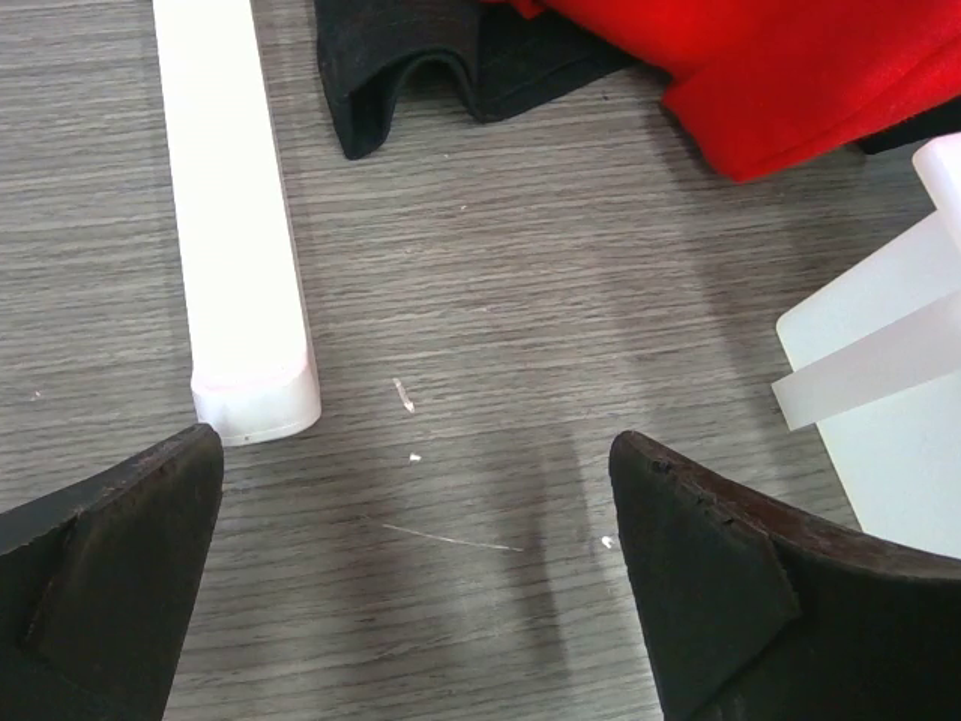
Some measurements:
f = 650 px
**Question:** How far would the fingers have to move in a straight line to touch the white bin at (x=924, y=341)? [cm] Just the number.
**Answer:** 10.9

